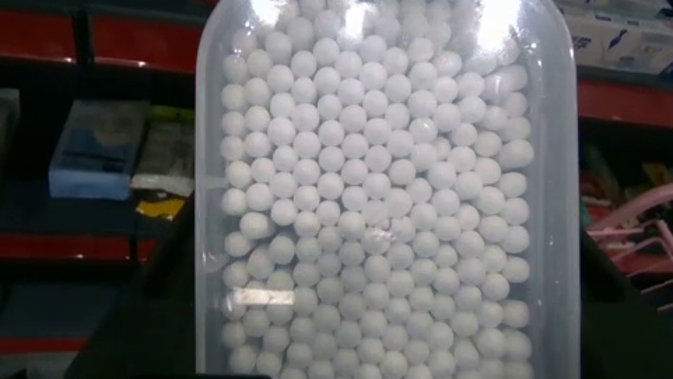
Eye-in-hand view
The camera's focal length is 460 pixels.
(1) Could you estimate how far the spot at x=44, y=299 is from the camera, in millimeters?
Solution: About 995 mm
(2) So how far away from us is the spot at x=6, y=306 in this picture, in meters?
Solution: About 0.971 m
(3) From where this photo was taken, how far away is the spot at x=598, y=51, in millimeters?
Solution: About 471 mm
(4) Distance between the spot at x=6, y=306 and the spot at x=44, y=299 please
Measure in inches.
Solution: About 2.9 in
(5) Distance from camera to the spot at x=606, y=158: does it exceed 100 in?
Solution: No
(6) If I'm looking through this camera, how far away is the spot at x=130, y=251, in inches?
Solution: About 28.9 in
